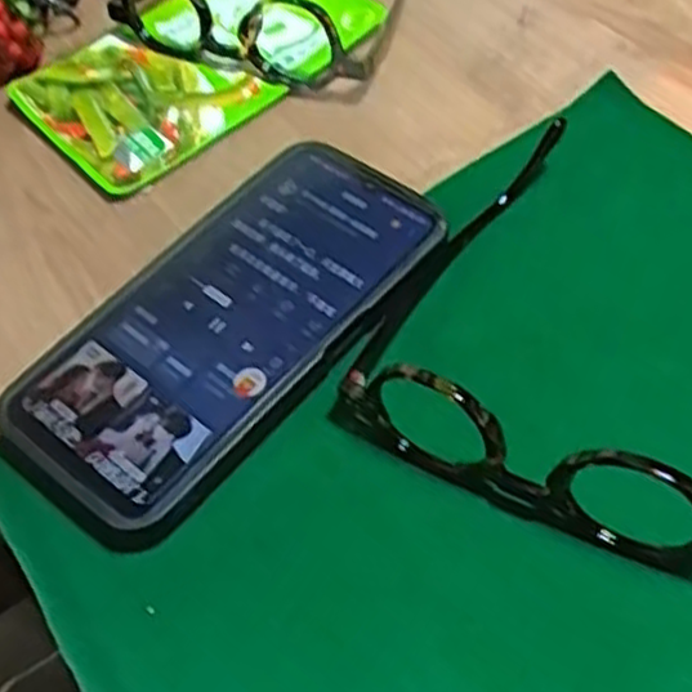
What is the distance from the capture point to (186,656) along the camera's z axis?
0.287 metres

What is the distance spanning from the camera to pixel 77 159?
427 millimetres

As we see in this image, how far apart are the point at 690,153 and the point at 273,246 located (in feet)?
0.564

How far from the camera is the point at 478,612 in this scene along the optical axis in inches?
11.41

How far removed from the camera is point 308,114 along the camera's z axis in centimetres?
43.8

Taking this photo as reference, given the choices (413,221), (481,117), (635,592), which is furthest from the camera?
(481,117)

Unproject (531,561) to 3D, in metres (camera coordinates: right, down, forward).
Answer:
(0.058, 0.067, 0.294)

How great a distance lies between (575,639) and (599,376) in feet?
0.302

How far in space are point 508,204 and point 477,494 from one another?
124 millimetres

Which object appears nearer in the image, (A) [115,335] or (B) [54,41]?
(A) [115,335]

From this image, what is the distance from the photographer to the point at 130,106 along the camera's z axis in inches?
17.54

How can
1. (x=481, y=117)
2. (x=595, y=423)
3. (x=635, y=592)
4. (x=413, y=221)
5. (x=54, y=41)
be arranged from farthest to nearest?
1. (x=54, y=41)
2. (x=481, y=117)
3. (x=413, y=221)
4. (x=595, y=423)
5. (x=635, y=592)

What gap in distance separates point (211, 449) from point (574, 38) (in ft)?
0.854

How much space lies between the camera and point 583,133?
15.62 inches

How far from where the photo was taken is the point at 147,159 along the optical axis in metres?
0.426

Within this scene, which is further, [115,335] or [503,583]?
[115,335]

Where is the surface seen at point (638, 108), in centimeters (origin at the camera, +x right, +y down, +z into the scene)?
(12.3, -10.0, 40.1)

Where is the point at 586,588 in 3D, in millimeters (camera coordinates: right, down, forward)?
(73, 74, 286)

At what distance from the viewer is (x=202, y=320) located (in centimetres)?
34.4

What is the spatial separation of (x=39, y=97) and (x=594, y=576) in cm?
33.8

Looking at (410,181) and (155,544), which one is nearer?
(155,544)

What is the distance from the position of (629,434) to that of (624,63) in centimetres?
19.4

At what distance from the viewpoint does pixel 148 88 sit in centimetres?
45.2
